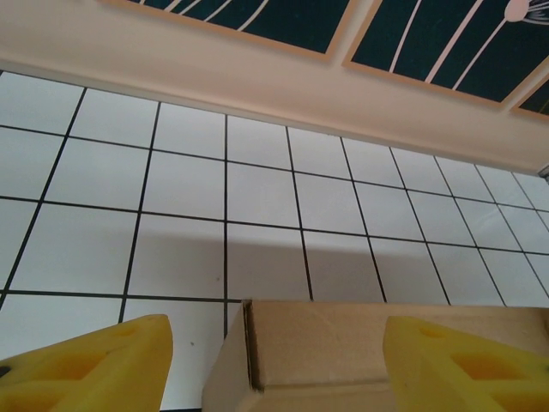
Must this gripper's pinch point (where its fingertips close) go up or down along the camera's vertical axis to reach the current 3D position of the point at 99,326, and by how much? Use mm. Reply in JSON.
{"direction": "down", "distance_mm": 74}

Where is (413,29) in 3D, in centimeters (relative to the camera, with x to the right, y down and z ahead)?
(20.2, -25.7, 48.5)

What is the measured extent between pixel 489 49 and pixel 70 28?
60.8cm

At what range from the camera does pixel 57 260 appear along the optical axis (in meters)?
0.329

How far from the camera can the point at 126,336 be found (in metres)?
0.077

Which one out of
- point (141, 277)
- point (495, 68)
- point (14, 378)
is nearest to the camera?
point (14, 378)

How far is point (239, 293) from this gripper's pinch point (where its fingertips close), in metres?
0.282

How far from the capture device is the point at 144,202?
39.5cm

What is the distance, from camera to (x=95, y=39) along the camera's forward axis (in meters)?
0.460

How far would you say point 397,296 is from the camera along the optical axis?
428mm

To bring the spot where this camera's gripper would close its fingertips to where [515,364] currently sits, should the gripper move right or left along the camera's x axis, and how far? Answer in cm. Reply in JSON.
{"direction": "right", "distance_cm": 4.7}

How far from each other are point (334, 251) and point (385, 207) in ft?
0.440

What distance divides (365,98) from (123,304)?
480mm

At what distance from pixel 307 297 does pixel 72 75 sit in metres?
0.447

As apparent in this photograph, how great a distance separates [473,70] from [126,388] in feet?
2.138

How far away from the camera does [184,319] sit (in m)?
0.334

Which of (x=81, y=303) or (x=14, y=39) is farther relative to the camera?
(x=14, y=39)

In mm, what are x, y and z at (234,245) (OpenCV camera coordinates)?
(-45, 44, 400)

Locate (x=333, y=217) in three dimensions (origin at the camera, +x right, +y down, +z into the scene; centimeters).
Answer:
(8.4, 1.3, 47.3)

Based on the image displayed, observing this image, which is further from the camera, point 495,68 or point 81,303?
point 495,68

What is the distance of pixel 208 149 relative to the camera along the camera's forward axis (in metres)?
0.475

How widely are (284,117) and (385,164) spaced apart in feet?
0.626

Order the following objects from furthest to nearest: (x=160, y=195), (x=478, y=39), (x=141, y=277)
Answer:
(x=478, y=39) > (x=160, y=195) > (x=141, y=277)

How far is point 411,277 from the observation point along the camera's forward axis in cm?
45.3

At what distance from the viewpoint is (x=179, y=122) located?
0.489 metres

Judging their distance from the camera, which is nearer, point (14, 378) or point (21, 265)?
point (14, 378)

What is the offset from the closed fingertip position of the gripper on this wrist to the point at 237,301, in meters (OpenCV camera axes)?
(-0.039, 0.066, 0.267)
